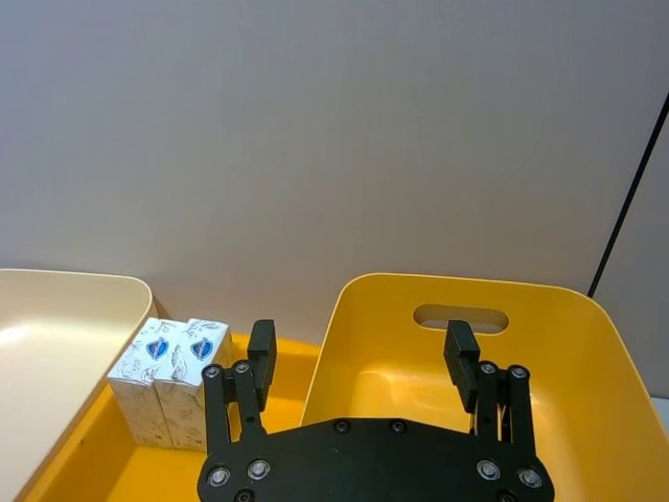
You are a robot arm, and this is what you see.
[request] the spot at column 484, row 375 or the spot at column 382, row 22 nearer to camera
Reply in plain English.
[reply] Looking at the spot at column 484, row 375 and the spot at column 382, row 22, what sits nearer the lens is the spot at column 484, row 375.
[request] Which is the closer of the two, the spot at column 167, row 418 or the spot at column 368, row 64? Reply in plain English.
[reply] In the depth comparison of the spot at column 167, row 418 and the spot at column 368, row 64, the closer one is the spot at column 368, row 64.
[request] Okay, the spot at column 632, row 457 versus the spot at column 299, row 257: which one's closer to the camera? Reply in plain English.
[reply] Of the spot at column 632, row 457 and the spot at column 299, row 257, the camera is closer to the spot at column 632, row 457.
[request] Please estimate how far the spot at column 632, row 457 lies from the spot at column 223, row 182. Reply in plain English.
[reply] From the spot at column 632, row 457 to the spot at column 223, row 182 it is 338 millimetres.
